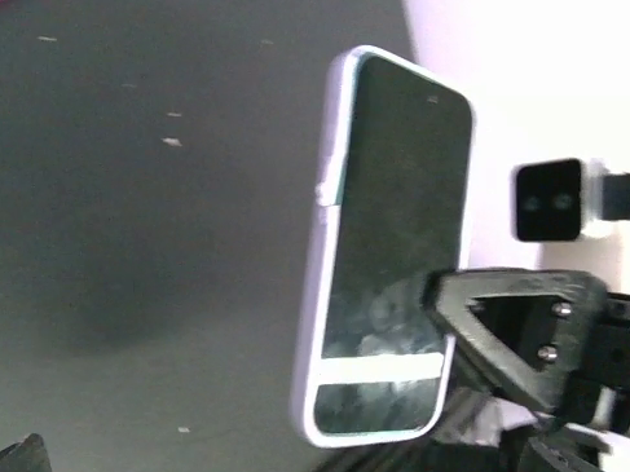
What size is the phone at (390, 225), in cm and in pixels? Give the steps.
Real size ≈ 15.1 cm
Opposite edges: (365, 444), (410, 62)
Apparent size = √((410 - 365)² + (444 - 62)²) = 385 px
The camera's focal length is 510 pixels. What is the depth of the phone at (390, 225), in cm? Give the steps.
Distance from the camera = focal length × real size / apparent size = 510 × 15.1 / 385 = 20.0 cm
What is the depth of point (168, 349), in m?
0.268
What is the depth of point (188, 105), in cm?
30.7
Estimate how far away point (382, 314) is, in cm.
19.9
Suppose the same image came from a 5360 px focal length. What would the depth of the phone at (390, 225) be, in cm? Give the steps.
Distance from the camera = focal length × real size / apparent size = 5360 × 15.1 / 385 = 210.2 cm
